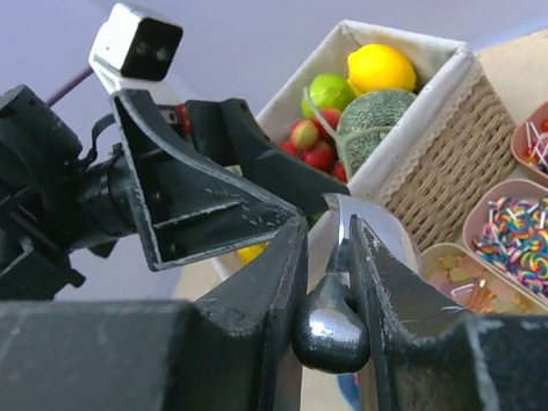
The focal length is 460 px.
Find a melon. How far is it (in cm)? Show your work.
Position in the image: (374, 113)
Edges: (339, 153), (393, 88)
Span in pixels = √((393 − 339)² + (153 − 88)²) = 85 px
Actual span ≈ 9.5 cm
Distance = focal length × actual span ÷ span in pixels = 460 × 9.5 ÷ 85 = 51.4 cm
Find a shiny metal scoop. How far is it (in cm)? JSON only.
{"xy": [330, 333], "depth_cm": 8.8}
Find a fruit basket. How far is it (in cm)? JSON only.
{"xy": [444, 153], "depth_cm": 48.8}
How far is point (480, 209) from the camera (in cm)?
51.0
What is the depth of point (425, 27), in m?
0.730
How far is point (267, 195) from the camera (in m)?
0.244
